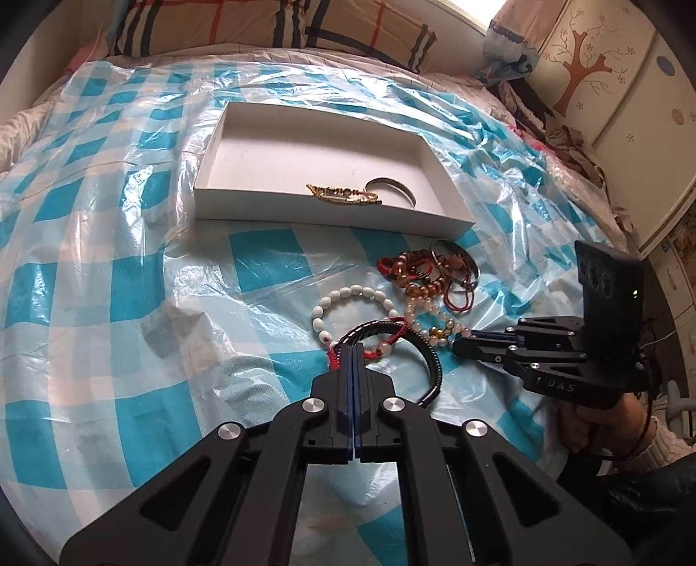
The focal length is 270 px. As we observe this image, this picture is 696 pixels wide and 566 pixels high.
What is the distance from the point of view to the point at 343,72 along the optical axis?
584mm

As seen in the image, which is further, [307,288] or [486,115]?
[486,115]

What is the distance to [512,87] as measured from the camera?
3.110 feet

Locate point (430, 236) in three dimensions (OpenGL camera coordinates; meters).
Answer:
(0.096, 0.053, -0.291)

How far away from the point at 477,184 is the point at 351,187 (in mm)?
222

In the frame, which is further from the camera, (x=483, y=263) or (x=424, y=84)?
(x=424, y=84)

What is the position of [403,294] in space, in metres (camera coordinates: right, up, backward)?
(0.050, -0.010, -0.228)

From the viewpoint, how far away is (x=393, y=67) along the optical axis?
670 mm

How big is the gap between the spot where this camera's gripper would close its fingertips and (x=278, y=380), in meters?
0.042

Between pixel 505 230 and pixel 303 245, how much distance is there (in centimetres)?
28.6

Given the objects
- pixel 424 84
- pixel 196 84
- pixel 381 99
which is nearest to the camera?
pixel 196 84

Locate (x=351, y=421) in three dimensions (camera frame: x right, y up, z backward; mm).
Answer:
(2, -44, -77)

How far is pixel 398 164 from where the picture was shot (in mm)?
351

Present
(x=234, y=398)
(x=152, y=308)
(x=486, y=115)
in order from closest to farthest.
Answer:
1. (x=234, y=398)
2. (x=152, y=308)
3. (x=486, y=115)

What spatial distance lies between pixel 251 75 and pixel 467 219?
568 mm

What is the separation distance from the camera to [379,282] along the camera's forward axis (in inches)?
8.98

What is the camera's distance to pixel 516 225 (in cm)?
34.4

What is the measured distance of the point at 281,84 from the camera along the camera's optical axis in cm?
45.1

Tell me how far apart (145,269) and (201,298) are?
0.061 metres

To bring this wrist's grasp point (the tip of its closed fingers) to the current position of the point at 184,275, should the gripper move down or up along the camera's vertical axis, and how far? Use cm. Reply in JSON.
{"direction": "up", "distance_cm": 4.1}

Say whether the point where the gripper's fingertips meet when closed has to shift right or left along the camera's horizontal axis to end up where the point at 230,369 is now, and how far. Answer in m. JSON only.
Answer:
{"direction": "left", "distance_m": 0.063}

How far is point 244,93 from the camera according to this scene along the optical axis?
38.0cm

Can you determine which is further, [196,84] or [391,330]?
[196,84]

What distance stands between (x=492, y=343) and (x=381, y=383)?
0.140m

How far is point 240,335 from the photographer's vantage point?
15.3 centimetres

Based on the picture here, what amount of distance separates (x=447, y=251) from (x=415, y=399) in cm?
18.3

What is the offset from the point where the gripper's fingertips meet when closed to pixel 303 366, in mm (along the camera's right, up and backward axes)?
(-25, -16, -25)
